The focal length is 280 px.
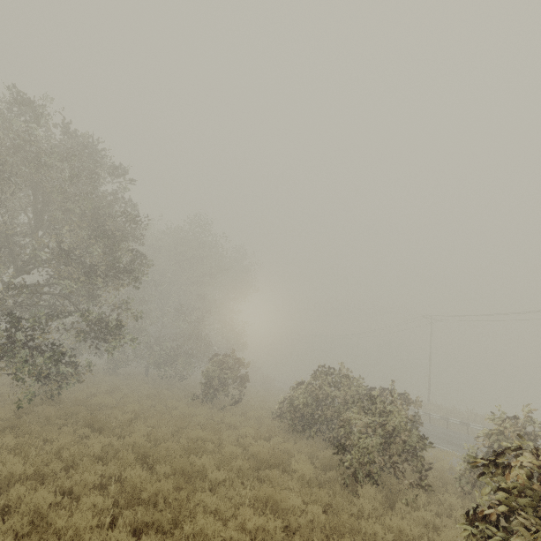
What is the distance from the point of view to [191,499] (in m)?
5.88

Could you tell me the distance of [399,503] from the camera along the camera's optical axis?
7.29m

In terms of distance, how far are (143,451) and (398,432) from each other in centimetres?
760

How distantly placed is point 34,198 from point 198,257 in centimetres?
1633

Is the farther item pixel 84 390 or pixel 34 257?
pixel 84 390

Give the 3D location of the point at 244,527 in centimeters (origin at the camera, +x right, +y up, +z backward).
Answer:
(-48, -487, -533)

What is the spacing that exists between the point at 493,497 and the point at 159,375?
24536mm

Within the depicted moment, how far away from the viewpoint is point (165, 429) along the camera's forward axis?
10.9 meters

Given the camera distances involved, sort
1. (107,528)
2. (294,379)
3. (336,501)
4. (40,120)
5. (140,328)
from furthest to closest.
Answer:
(294,379)
(140,328)
(40,120)
(336,501)
(107,528)

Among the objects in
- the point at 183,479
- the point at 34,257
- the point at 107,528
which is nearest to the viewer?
the point at 107,528

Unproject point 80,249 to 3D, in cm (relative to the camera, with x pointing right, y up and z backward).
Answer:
(-832, 90, -1249)

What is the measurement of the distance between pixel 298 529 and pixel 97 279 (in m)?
10.9

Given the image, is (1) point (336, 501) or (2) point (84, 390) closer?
(1) point (336, 501)

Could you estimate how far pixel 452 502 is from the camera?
7.76 metres

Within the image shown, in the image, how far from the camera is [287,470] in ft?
29.4

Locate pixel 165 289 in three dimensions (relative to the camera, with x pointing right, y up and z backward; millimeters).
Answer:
(-10388, -1896, -28046)

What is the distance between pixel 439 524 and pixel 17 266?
17.0 meters

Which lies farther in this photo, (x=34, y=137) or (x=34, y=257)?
(x=34, y=257)

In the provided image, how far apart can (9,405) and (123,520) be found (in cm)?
859

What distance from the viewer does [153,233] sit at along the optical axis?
31.6 meters

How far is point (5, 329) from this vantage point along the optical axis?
900 centimetres

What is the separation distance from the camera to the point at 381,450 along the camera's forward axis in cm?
903
